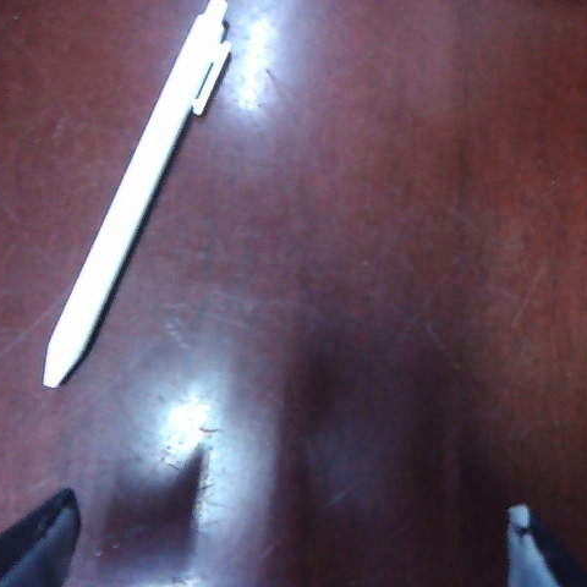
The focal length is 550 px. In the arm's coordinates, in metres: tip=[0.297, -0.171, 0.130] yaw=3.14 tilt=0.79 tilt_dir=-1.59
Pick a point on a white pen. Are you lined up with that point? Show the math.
White pen: pixel (201, 61)
Where the gripper would land if it went straight down: (309, 489)
Offset right in the image ≈ -0.043 m
Offset up in the image ≈ 0.143 m
Image right, in the arm's axes = (cos(yaw), sin(yaw)) = (cos(3.14), sin(3.14)) = (-1.000, 0.002)
Image up, in the arm's axes = (-sin(yaw), cos(yaw)) = (-0.002, -1.000)
Move = offset right * image right + offset up * image up = -0.043 * (-1.000, 0.002) + 0.143 * (-0.002, -1.000) = (0.043, -0.143) m
Goal = tip + move = (0.297, -0.171) + (0.043, -0.143) = (0.340, -0.314) m
Length of the move = sqrt(0.043^2 + (-0.143)^2) = 0.149 m
Lined up (within 0.02 m)? 0.149 >= 0.02, so no
